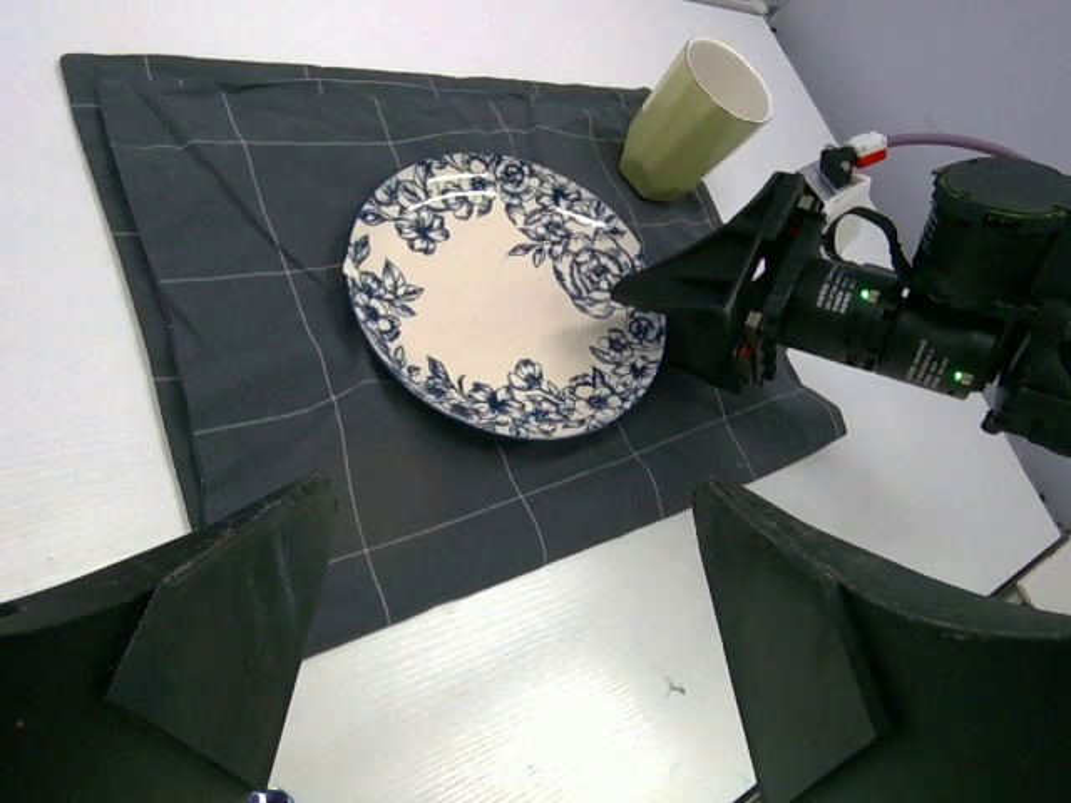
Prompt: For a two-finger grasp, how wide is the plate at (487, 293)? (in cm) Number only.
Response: 21.6

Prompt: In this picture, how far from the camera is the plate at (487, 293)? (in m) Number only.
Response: 0.435

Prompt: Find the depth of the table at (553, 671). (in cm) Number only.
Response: 36.4

